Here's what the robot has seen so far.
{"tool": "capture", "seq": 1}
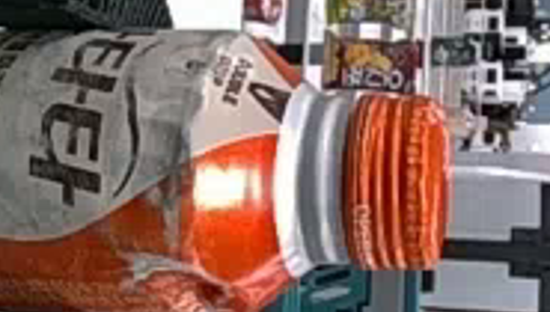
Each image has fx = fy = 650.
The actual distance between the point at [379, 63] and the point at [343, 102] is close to 1.46 m.
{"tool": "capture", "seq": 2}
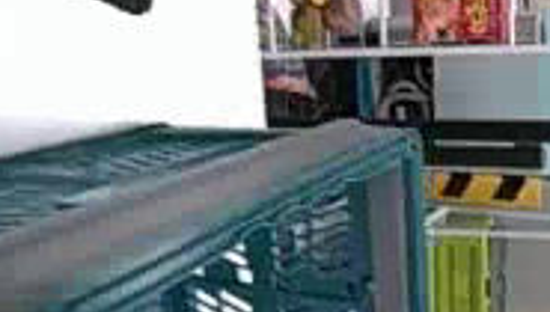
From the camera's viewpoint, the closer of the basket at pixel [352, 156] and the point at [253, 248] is the basket at pixel [352, 156].
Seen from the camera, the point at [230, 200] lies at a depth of 0.29 m.
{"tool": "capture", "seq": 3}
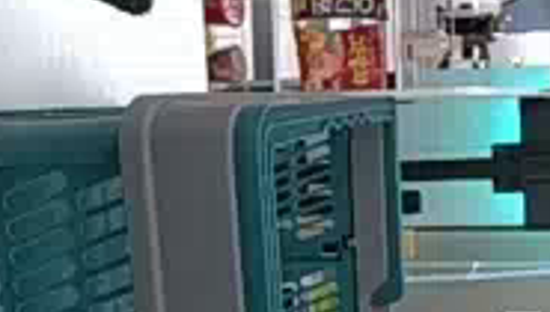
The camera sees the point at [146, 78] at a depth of 0.65 m.
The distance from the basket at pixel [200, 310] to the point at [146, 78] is 0.41 m.
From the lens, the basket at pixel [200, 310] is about 0.27 m away.
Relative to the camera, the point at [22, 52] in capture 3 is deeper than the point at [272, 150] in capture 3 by 0.22 m.
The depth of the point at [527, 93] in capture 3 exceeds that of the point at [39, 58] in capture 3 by 0.98 m.
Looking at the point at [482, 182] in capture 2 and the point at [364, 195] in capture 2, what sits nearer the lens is the point at [364, 195] in capture 2.
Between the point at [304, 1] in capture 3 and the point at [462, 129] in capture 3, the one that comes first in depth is the point at [304, 1] in capture 3.
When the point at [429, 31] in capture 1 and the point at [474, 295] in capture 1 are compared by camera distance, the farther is the point at [474, 295] in capture 1.
